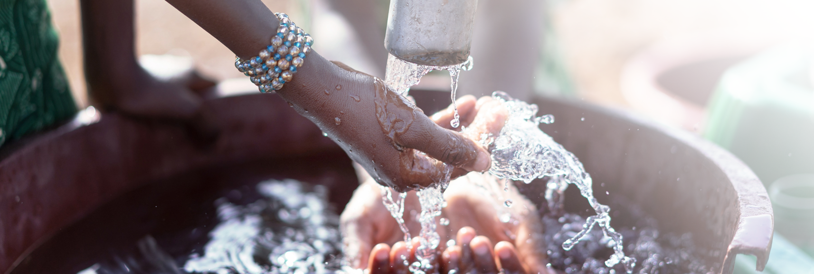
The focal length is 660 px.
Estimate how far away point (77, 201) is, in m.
0.776
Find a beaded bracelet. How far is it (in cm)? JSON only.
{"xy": [278, 57], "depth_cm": 52.8}
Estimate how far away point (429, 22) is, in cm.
53.3
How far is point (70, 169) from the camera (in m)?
0.758
